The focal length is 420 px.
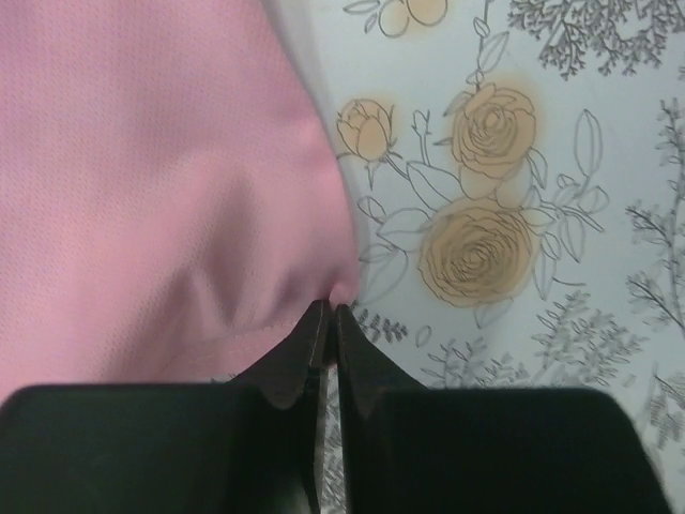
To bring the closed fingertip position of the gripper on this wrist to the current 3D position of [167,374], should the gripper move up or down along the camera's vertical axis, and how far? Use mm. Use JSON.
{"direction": "down", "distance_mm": 22}

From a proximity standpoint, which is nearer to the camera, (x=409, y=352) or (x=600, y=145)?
(x=600, y=145)

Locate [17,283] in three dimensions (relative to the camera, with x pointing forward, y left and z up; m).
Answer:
(0.135, 0.103, -0.007)

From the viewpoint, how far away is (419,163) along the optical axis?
0.440 feet

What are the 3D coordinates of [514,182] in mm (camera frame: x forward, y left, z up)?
(136, -59, 25)

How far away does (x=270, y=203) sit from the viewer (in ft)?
0.435

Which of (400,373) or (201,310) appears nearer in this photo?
(400,373)

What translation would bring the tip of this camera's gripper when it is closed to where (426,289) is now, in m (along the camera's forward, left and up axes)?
(0.000, -0.034, 0.008)

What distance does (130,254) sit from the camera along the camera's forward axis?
0.131 metres

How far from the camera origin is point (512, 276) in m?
0.147

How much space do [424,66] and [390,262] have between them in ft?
0.206

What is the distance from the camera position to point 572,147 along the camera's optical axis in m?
0.131

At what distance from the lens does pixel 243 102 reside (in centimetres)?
12.2

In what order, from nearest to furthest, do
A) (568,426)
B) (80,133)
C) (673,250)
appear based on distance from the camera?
(568,426) → (80,133) → (673,250)

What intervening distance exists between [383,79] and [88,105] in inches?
3.40

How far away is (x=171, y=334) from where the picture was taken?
141 millimetres

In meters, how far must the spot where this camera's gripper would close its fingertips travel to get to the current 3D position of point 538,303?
0.075

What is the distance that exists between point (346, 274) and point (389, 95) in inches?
2.30

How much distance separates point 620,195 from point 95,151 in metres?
0.166

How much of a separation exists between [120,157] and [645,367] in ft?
0.659

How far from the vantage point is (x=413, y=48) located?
0.401 feet

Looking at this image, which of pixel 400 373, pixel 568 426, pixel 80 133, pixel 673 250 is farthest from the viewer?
pixel 673 250

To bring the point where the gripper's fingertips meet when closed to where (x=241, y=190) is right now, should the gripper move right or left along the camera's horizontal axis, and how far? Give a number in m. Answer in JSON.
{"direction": "left", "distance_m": 0.027}

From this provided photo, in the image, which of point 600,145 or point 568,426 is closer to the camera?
point 568,426

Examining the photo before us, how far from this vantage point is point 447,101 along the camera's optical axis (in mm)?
127

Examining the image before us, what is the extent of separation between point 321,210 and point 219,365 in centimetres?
6.9

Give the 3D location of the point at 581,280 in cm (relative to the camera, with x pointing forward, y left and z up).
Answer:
(14.7, -8.8, -0.7)
